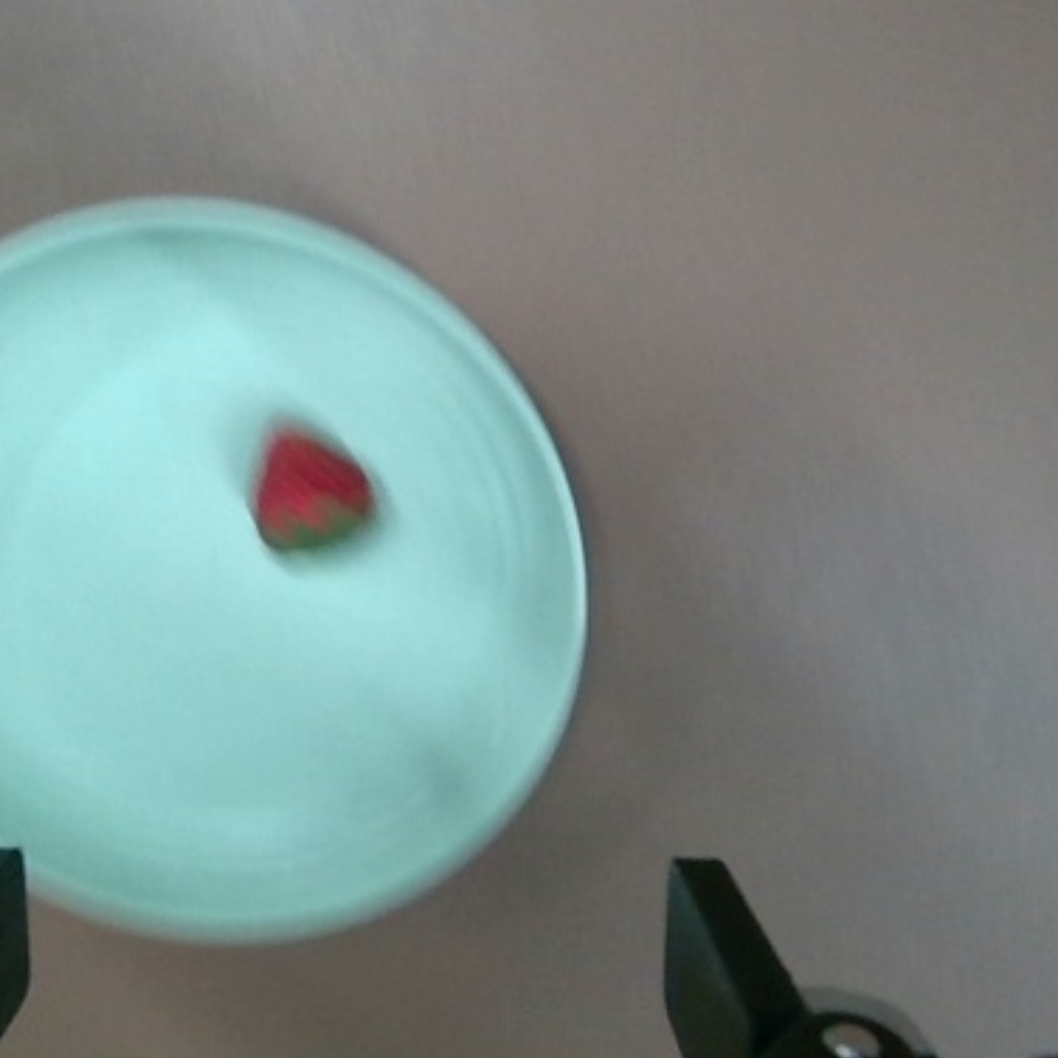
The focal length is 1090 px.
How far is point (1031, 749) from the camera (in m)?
0.310
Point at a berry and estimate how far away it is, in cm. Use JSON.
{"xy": [313, 488], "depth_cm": 28.1}
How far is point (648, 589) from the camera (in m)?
0.300
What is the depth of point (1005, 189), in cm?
26.8
